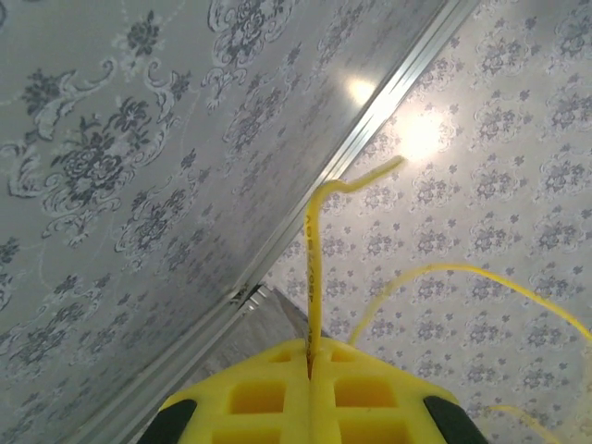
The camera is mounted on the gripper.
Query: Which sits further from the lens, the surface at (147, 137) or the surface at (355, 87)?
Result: The surface at (355, 87).
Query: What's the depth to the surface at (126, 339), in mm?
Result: 342 millimetres.
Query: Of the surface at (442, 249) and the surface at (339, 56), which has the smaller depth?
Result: The surface at (339, 56).
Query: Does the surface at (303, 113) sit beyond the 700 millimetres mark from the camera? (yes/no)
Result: No.
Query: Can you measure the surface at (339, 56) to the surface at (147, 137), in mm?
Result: 184 millimetres.
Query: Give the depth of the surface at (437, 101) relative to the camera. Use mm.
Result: 524 millimetres.
